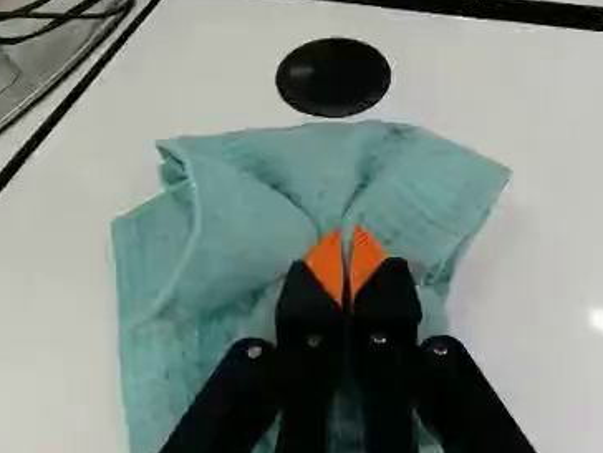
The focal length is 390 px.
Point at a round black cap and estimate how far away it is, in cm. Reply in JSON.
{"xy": [333, 77], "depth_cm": 29.8}
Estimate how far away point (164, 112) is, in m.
0.283
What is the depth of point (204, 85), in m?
0.298
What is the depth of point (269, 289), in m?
0.181
